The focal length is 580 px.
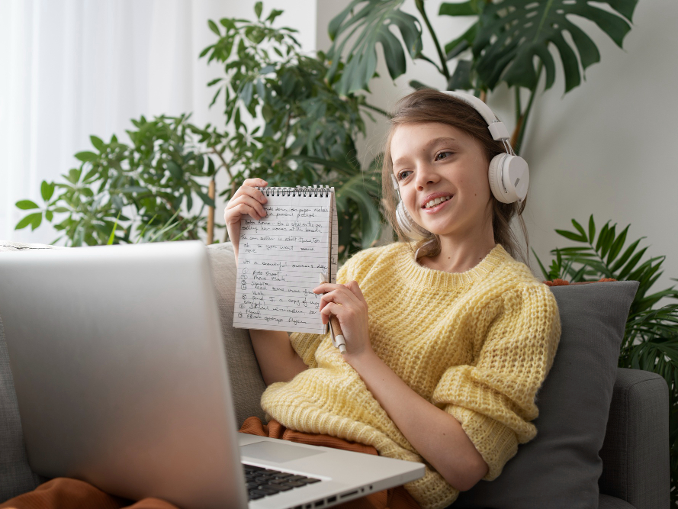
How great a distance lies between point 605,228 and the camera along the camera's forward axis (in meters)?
1.49

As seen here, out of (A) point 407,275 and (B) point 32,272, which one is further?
(A) point 407,275

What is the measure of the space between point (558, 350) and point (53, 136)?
1.99m

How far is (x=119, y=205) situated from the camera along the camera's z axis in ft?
6.21

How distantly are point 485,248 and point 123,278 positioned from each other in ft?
2.53

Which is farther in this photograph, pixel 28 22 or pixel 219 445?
pixel 28 22

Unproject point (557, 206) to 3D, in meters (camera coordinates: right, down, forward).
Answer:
(0.81, -0.18, 2.14)

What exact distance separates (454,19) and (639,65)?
775 millimetres

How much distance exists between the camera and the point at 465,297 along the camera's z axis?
1018 millimetres

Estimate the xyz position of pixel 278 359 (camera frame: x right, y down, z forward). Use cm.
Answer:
(-12, 21, 115)

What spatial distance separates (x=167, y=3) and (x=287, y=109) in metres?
0.85

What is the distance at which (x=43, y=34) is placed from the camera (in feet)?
7.03

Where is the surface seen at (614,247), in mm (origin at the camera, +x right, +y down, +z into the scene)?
(716, -18, 1502)

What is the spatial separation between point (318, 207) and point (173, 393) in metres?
0.50

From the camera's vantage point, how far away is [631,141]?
6.35 feet

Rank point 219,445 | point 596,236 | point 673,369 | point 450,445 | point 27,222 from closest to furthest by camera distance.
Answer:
point 219,445, point 450,445, point 673,369, point 27,222, point 596,236

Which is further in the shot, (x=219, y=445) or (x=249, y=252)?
(x=249, y=252)

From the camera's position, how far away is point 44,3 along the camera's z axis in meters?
2.14

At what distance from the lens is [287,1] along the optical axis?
8.78 feet

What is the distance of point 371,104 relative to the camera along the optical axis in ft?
9.19

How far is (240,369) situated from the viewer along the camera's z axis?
1118mm

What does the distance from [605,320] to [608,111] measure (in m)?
1.22

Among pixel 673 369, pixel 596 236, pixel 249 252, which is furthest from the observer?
pixel 596 236
